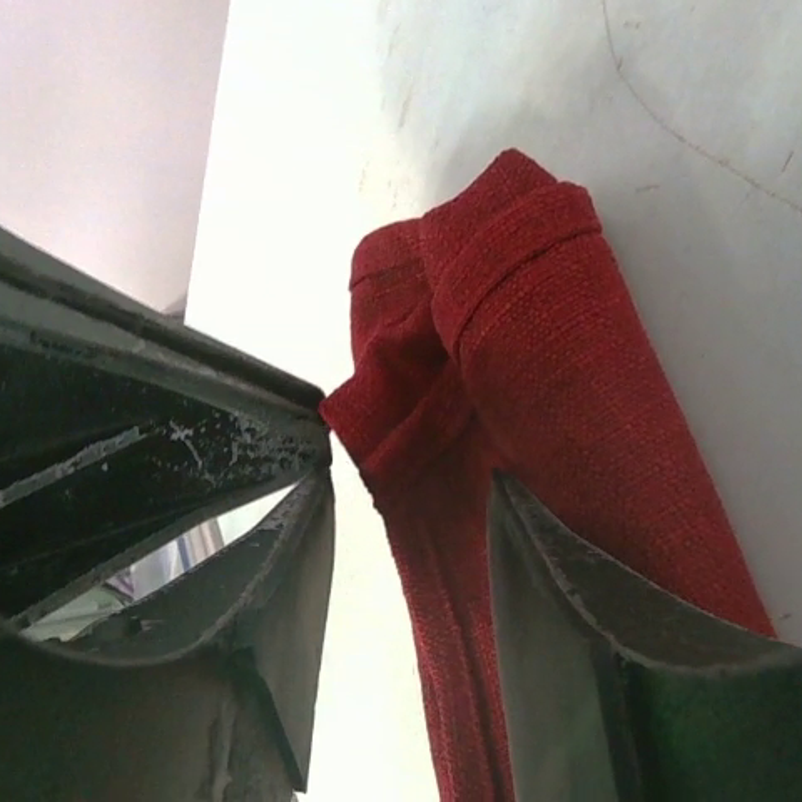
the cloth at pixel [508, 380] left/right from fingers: right 0.7 in
